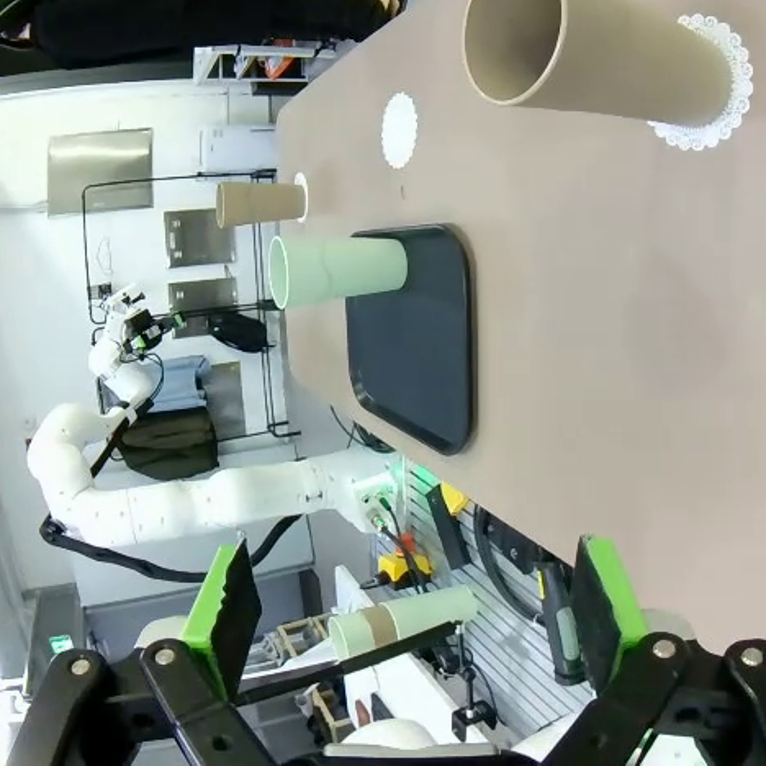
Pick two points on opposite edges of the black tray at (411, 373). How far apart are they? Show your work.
True span ≈ 26.2 cm
Edges: (408, 228), (412, 436)
Span in pixels = √((412 − 408)² + (436 − 228)²) = 208 px
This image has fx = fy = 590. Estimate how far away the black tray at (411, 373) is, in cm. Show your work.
Depth = focal length × true span ÷ span in pixels = 590 × 26.2 ÷ 208 = 74.3 cm
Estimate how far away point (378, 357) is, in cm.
85.3
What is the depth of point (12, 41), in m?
1.802
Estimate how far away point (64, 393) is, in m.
4.051
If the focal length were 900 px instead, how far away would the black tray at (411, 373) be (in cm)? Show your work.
Depth = focal length × true span ÷ span in pixels = 900 × 26.2 ÷ 208 = 113.4 cm
